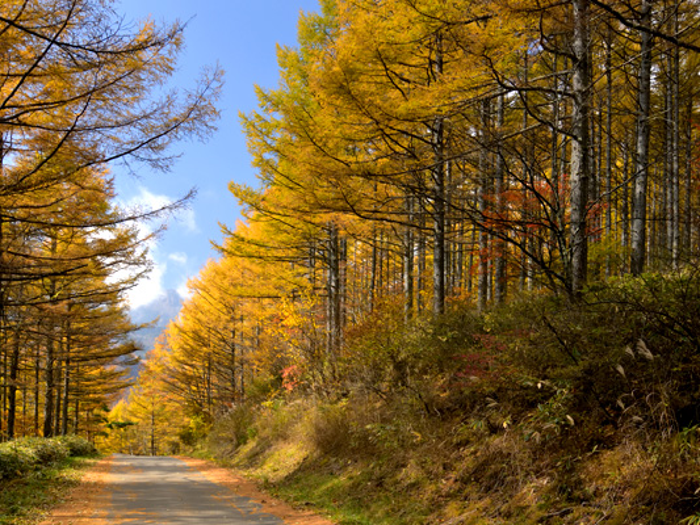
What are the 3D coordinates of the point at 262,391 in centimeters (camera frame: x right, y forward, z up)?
(-316, 1838, -464)

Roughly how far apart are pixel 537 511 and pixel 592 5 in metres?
6.69

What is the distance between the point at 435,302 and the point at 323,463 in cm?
402

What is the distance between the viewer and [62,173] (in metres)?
7.07

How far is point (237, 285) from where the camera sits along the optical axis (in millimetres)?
20033

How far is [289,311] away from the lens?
50.1 ft

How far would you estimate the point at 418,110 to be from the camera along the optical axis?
7676mm

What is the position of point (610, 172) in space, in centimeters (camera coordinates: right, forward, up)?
(730, 1455, 253)

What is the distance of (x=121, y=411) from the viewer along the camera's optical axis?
56.9 metres

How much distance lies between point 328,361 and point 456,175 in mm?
6225

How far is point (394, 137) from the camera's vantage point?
10491 mm

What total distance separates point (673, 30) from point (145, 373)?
3520 centimetres

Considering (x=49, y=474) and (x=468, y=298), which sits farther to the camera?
(x=468, y=298)

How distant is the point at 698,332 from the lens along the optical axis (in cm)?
473

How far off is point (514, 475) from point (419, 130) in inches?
262

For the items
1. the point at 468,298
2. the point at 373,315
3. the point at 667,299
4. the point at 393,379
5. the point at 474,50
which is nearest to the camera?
the point at 667,299

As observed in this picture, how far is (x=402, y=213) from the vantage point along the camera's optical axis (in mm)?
9100

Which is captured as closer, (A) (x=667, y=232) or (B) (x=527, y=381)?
(B) (x=527, y=381)

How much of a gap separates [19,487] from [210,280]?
16.1m

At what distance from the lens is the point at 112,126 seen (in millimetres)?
7525

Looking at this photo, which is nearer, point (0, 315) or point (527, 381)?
point (527, 381)

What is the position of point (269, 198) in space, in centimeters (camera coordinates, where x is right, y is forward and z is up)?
(-186, 1187, 147)

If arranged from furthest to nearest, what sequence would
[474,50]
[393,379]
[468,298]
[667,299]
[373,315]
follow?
[468,298], [373,315], [393,379], [474,50], [667,299]
